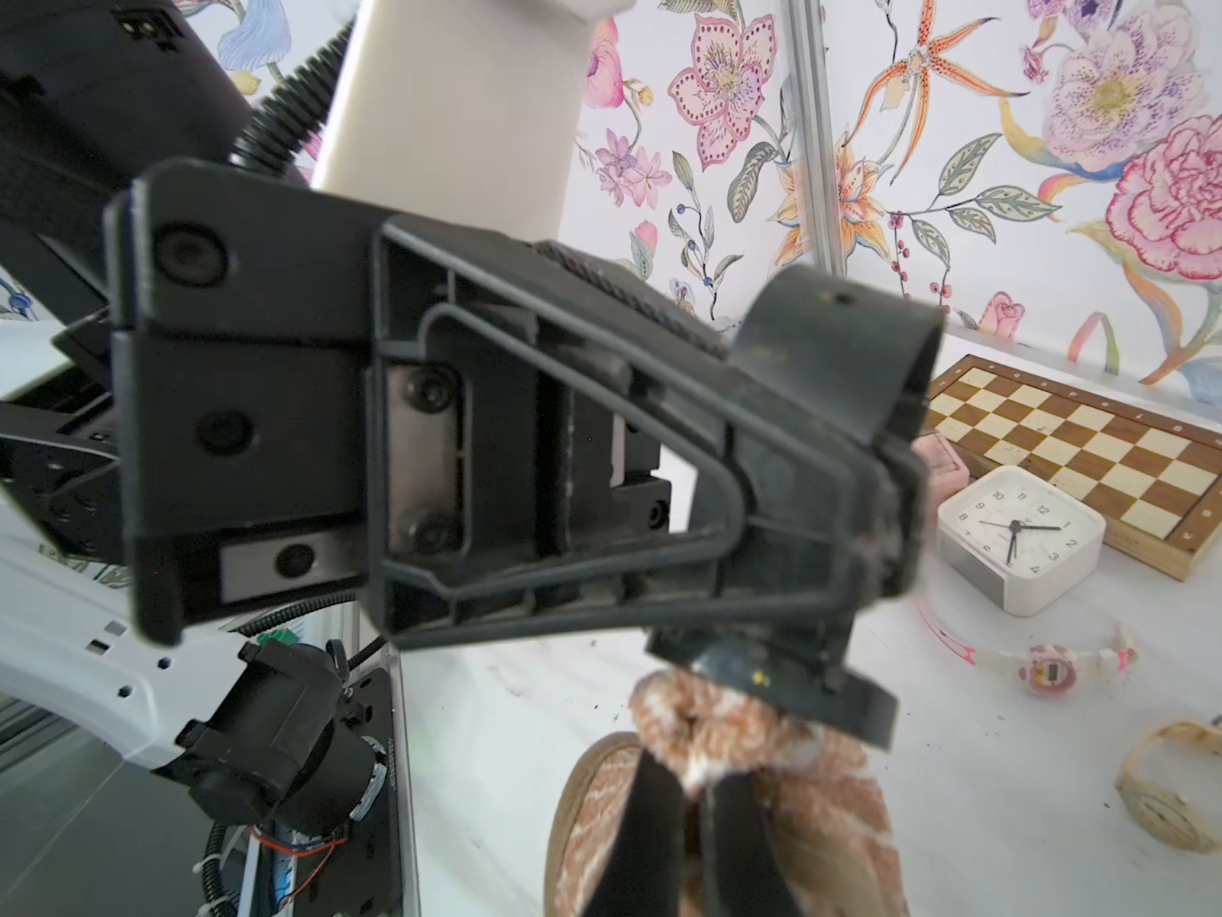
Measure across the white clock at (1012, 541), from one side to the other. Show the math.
Real size ≈ 9.4 cm
Edges: (976, 586), (1056, 488)
Size in the image = √((1056 - 976)² + (586 - 488)²) = 127 px
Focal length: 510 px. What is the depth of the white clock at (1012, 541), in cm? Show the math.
Distance from the camera = focal length × real size / size in the image = 510 × 9.4 / 127 = 37.7 cm
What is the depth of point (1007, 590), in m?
0.364
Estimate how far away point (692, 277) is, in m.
0.747
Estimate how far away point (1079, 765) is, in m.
0.298
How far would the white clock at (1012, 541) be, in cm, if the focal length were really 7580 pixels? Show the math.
Distance from the camera = focal length × real size / size in the image = 7580 × 9.4 / 127 = 561.0 cm
